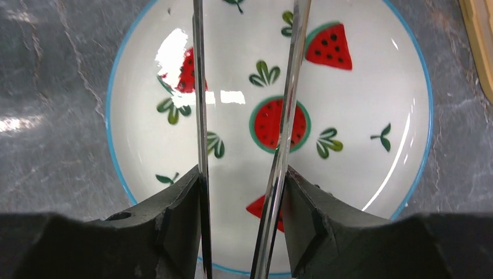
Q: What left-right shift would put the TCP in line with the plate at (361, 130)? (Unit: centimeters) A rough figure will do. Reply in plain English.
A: Taken left-right from the claw, the plate at (361, 130) is located 8 cm to the right.
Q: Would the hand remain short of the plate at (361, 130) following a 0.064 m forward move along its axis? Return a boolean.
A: False
